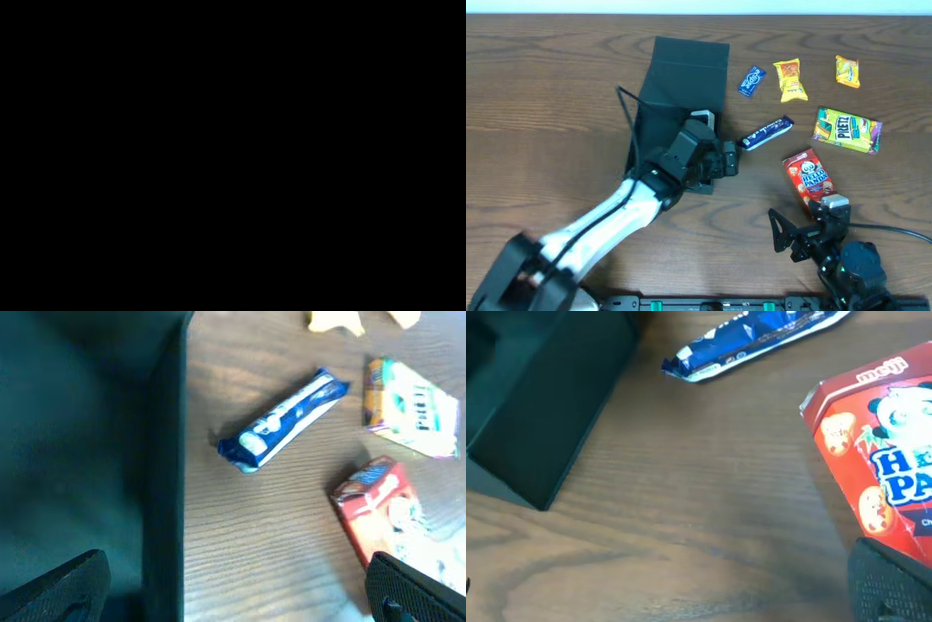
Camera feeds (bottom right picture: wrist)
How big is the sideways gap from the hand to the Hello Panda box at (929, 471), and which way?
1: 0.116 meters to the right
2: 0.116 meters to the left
1
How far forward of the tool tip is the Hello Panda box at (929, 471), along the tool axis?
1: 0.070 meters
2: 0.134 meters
1
